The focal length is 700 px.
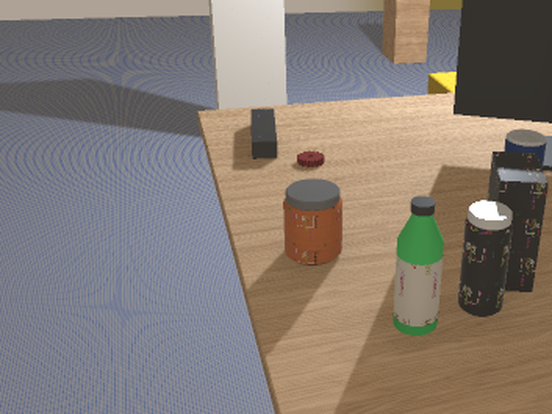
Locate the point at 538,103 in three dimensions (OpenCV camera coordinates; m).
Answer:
(0.528, -0.208, 1.338)

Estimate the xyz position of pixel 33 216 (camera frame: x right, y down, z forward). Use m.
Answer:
(-0.818, 0.028, 2.664)

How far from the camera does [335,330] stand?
0.917 m

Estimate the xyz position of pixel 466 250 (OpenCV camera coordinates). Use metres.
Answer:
(0.248, 0.058, 0.887)

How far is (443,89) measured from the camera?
8.054 ft

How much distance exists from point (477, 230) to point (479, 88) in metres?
0.589

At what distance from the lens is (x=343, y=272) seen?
1.035m

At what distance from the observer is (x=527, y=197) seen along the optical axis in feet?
2.929

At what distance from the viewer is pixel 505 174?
0.906 m

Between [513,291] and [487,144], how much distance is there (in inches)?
21.69

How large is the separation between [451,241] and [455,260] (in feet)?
0.184

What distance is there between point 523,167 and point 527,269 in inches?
5.73

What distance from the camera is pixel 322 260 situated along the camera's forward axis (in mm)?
1047

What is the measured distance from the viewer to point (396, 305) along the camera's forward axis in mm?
897

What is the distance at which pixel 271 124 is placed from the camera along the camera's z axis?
4.824ft

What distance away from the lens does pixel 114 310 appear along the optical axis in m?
2.140
